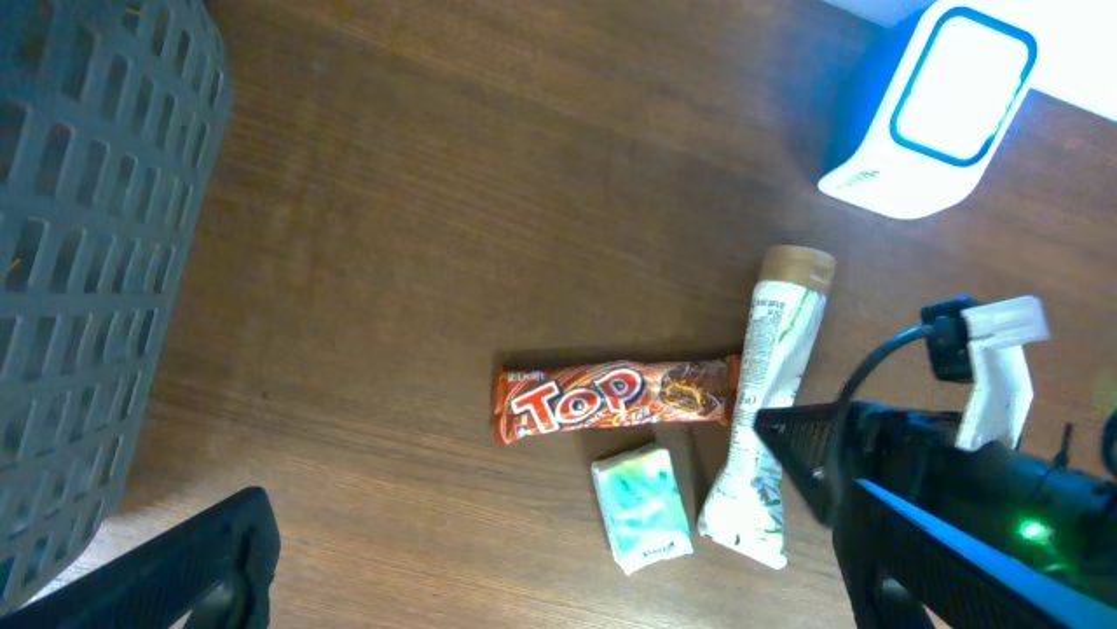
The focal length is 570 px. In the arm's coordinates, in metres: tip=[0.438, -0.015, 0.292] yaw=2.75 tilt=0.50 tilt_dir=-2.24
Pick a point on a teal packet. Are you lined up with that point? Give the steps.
Teal packet: at (634, 477)
Where the gripper would land: (492, 374)
Error right in the picture ≈ 0.097 m
Error up in the picture ≈ -0.069 m
Picture right, in the arm's axes = (cos(yaw), sin(yaw)) = (cos(2.75), sin(2.75)) = (-0.924, 0.382)
Picture up, in the arm's axes = (-sin(yaw), cos(yaw)) = (-0.382, -0.924)
Move = error right × picture right + error up × picture up = 0.097 × (-0.924, 0.382) + (-0.069) × (-0.382, -0.924) = (-0.063, 0.101) m
Goal = tip + move = (0.438, -0.015) + (-0.063, 0.101) = (0.375, 0.086) m
Distance to move = √((-0.063)² + 0.101²) = 0.119 m
Lined up (within 0.02 m)? 0.119 ≥ 0.02, so no
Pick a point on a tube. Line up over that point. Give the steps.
Tube: at (742, 512)
Where the gripper would land: (492, 374)
Error right in the picture ≈ 0.165 m
Error up in the picture ≈ -0.088 m
Picture right, in the arm's axes = (cos(yaw), sin(yaw)) = (cos(2.75), sin(2.75)) = (-0.924, 0.382)
Picture up, in the arm's axes = (-sin(yaw), cos(yaw)) = (-0.382, -0.924)
Move = error right × picture right + error up × picture up = 0.165 × (-0.924, 0.382) + (-0.088) × (-0.382, -0.924) = (-0.119, 0.144) m
Goal = tip + move = (0.438, -0.015) + (-0.119, 0.144) = (0.319, 0.129) m
Distance to move = √((-0.119)² + 0.144²) = 0.187 m
Lined up already (within 0.02 m)? 0.187 ≥ 0.02, so no
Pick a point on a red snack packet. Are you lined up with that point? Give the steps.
Red snack packet: at (615, 393)
Where the gripper would land: (492, 374)
Error right in the picture ≈ 0.084 m
Error up in the picture ≈ -0.011 m
Picture right, in the arm's axes = (cos(yaw), sin(yaw)) = (cos(2.75), sin(2.75)) = (-0.924, 0.382)
Picture up, in the arm's axes = (-sin(yaw), cos(yaw)) = (-0.382, -0.924)
Move = error right × picture right + error up × picture up = 0.084 × (-0.924, 0.382) + (-0.011) × (-0.382, -0.924) = (-0.073, 0.042) m
Goal = tip + move = (0.438, -0.015) + (-0.073, 0.042) = (0.365, 0.027) m
Distance to move = √((-0.073)² + 0.042²) = 0.084 m
Lined up (within 0.02 m)? 0.084 ≥ 0.02, so no
